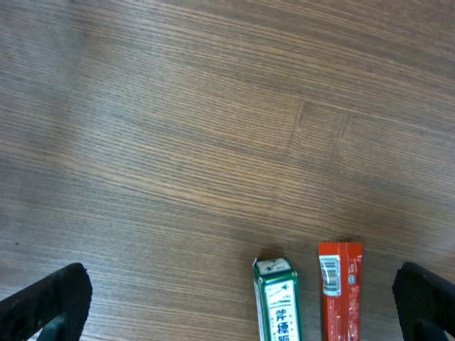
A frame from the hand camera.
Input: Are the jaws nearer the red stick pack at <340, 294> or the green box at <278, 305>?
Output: The green box.
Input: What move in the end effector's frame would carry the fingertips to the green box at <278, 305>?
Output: 1.0 inches to the right, 4.5 inches down, 3.5 inches forward.
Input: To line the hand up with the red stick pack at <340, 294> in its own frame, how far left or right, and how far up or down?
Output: 3.1 inches to the right, 4.9 inches down.
